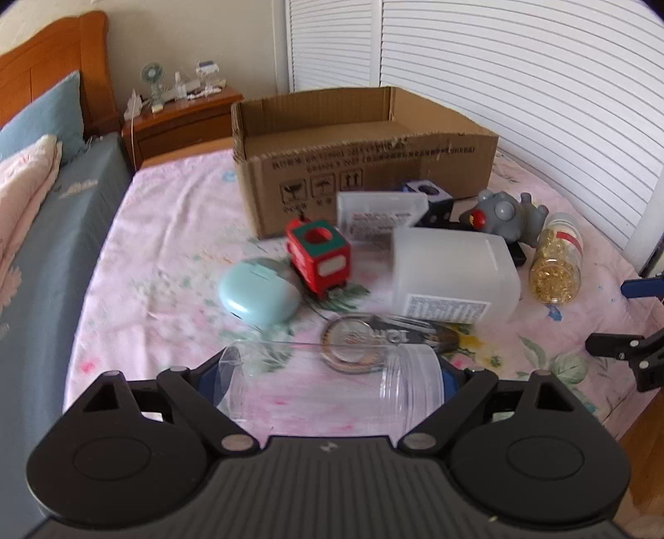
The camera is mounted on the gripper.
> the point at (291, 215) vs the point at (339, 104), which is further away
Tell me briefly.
The point at (339, 104) is more distant.
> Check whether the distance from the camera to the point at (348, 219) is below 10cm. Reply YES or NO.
NO
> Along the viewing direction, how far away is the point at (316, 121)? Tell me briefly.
Roughly 42.6cm from the viewpoint.
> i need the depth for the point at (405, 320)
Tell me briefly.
Estimated at 18.9cm.
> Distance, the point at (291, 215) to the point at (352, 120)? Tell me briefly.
About 28.2cm apart.
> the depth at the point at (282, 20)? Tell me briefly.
It's roughly 108.3cm from the lens.
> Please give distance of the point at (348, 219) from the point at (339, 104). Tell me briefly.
Estimated: 31.7cm.
